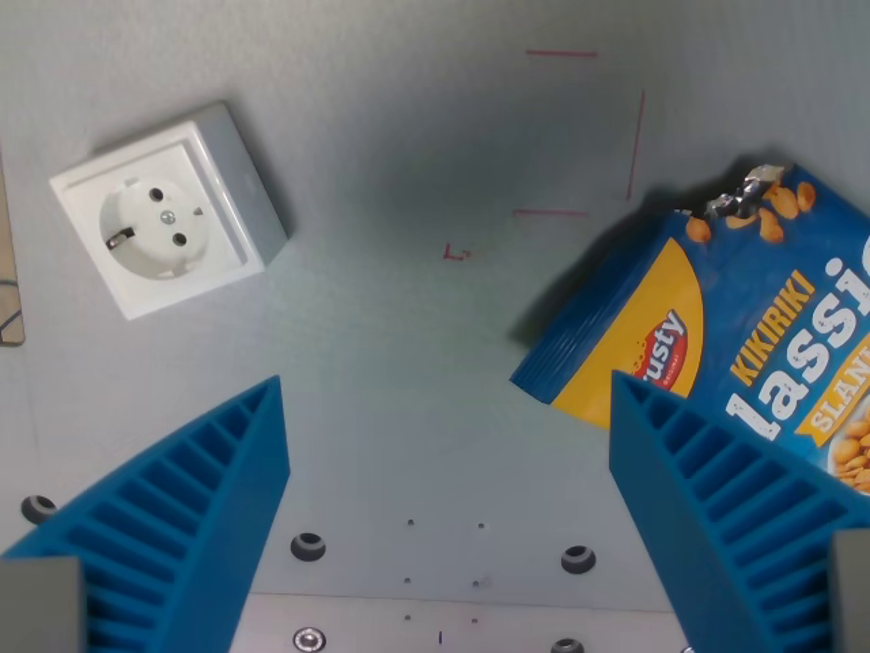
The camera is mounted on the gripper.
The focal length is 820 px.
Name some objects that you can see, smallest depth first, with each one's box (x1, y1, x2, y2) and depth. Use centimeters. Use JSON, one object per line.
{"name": "white power socket", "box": [52, 103, 287, 320], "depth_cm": 32.4}
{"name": "blue snack bag", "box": [511, 166, 870, 494], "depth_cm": 34.5}
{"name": "brown wooden board", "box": [0, 166, 24, 346], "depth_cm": 38.0}

